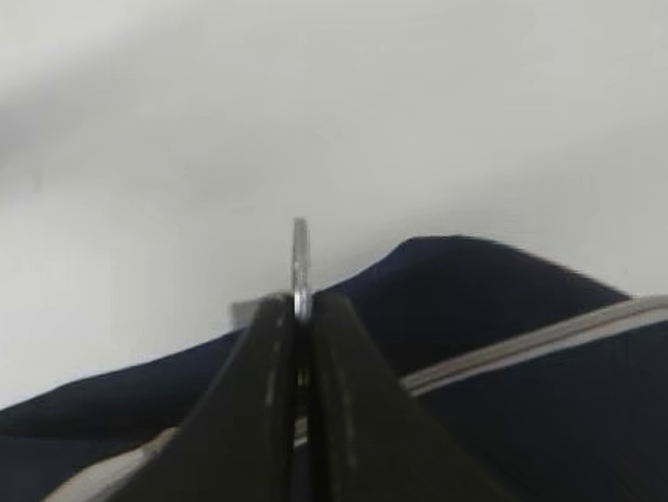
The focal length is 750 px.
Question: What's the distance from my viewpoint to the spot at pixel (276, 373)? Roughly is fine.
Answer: 4 inches

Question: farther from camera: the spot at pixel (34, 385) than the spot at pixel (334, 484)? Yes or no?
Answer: yes

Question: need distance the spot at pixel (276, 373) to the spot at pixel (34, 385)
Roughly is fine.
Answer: 14 inches

